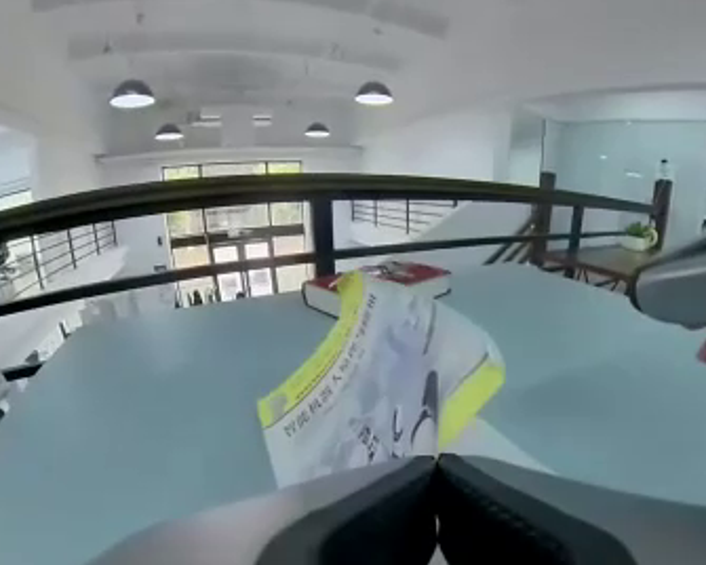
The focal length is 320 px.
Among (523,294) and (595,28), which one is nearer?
(523,294)

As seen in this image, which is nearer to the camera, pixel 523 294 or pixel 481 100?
pixel 523 294

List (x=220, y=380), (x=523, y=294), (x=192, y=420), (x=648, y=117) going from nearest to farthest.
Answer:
(x=192, y=420), (x=220, y=380), (x=523, y=294), (x=648, y=117)

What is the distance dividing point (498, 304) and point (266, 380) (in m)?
0.456

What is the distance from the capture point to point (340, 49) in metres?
4.644

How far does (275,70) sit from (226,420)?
616.7cm

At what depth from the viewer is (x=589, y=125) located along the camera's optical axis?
383.0 cm

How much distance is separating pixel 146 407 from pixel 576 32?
14.203 ft

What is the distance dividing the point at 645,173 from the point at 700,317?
204.50 inches

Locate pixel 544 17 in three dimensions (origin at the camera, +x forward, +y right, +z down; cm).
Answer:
(269.0, 198.8, -315.8)

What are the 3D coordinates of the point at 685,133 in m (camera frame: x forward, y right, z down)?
(2.556, 4.138, -2.115)

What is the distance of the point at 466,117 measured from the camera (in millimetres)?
4217

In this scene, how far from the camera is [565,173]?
4339 mm

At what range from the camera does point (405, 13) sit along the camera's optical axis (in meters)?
3.683

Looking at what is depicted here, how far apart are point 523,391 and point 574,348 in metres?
0.155

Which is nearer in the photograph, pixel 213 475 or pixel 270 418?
pixel 213 475

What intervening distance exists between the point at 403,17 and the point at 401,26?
0.501 feet

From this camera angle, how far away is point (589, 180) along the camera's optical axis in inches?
157.30

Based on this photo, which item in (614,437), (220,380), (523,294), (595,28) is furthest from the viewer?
(595,28)

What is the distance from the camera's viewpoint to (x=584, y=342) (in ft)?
1.331

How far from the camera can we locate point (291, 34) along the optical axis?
13.904 ft

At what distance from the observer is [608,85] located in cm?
228.4

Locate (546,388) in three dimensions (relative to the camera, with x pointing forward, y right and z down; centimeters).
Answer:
(31.1, 22.0, 12.4)
